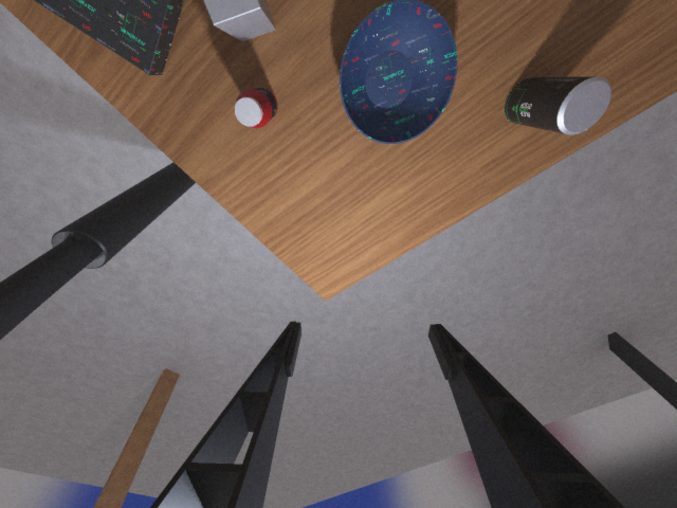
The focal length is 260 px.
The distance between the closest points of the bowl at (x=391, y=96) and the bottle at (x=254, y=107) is 9 centimeters.
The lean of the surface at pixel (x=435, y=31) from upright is 32°.
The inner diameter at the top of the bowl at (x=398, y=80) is 16 centimeters.
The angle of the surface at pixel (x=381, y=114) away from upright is 50°.
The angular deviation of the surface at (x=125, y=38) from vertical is 90°.
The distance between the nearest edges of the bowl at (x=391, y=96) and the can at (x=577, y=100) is 12 centimeters.
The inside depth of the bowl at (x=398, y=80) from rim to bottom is 5 centimeters.
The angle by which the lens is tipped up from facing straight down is 34°.
